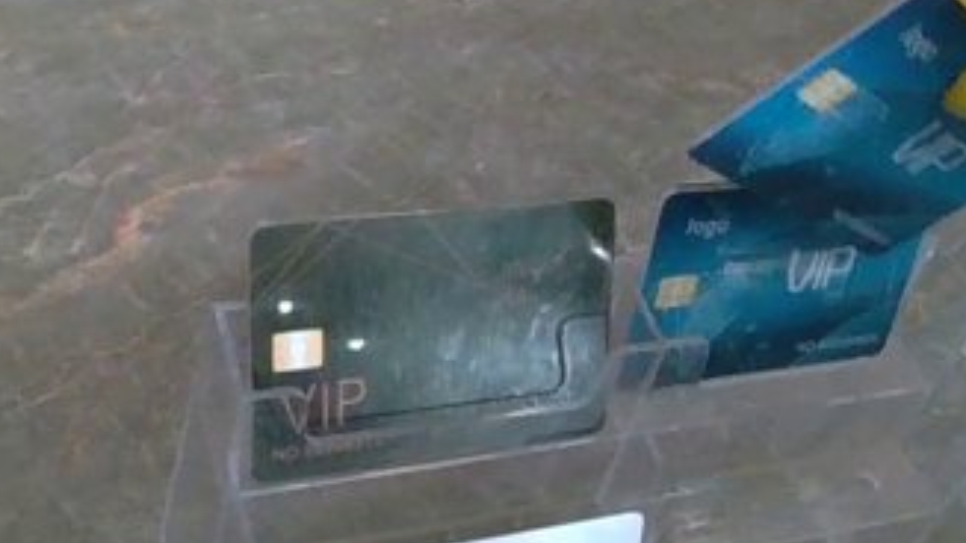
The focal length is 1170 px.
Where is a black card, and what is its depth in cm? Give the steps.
Position in the image: (412, 334)
Edges: (423, 212), (441, 457)
Span in pixels = sqrt((441 - 423)^2 + (457 - 212)^2) = 246 px
True span ≈ 5.4 cm
Distance = focal length * true span / span in pixels = 1170 * 5.4 / 246 = 25.7 cm
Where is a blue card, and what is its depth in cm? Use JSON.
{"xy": [852, 143], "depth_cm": 23.3}
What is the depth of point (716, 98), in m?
0.508
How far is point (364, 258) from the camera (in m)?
0.241
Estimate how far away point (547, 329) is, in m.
0.259
